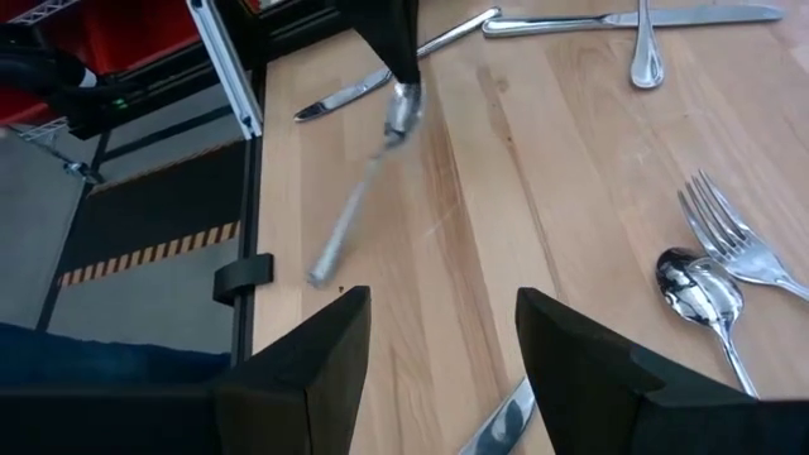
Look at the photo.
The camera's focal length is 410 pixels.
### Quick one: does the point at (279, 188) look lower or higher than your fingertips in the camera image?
Higher

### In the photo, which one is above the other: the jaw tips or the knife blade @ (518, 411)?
The jaw tips

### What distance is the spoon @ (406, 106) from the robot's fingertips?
23.5 cm

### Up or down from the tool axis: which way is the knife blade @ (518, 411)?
Down

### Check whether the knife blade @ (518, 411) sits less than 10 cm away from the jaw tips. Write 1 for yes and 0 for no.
0

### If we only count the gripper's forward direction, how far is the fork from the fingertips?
11.9 cm

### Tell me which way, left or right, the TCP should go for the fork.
Right

